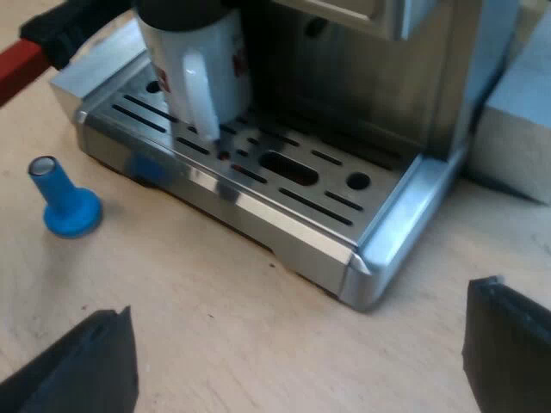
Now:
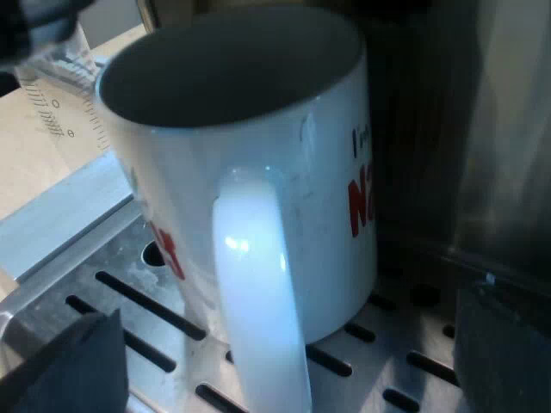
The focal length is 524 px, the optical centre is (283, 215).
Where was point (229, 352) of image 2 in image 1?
[190, 126]
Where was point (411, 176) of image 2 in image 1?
[267, 55]
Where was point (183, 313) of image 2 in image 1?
[168, 112]
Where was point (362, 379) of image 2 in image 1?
[240, 135]
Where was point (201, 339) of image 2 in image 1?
[177, 122]
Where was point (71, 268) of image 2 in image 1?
[110, 93]
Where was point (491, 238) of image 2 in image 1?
[298, 83]
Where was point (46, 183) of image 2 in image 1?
hidden
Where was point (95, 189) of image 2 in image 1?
[113, 55]
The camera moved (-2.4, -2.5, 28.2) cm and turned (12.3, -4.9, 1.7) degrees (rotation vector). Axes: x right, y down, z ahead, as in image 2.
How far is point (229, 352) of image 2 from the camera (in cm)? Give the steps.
Match in image 1: (190, 126)
Lens distortion: small
Without the rotation = (190, 126) rotated by (-12.3, 4.9, -1.7) degrees = (236, 242)
Disparity in y = 242 - 352 = -110 px
Pixels from centre = 242 - 215 = 27 px
Depth = (focal length · move down - pixels from centre · move ahead) / disparity = (524 · (-2.5) - 27 · 28.2) / (-110) = (-1310 - 761.4) / (-110) = -2071.4 / (-110) = 18.8 cm
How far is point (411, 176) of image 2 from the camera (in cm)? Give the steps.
Match in image 1: (267, 55)
Lens distortion: small
Without the rotation = (267, 55) rotated by (-12.3, 4.9, -1.7) degrees = (309, 172)
Disparity in x = 309 - 411 = -102 px
Pixels from centre = 309 - 283 = 26 px
Depth = (focal length · move right - pixels from centre · move ahead) / disparity = (524 · (-2.4) - 26 · 28.2) / (-102) = (-1257.6 - 733.2) / (-102) = -1990.8 / (-102) = 19.5 cm
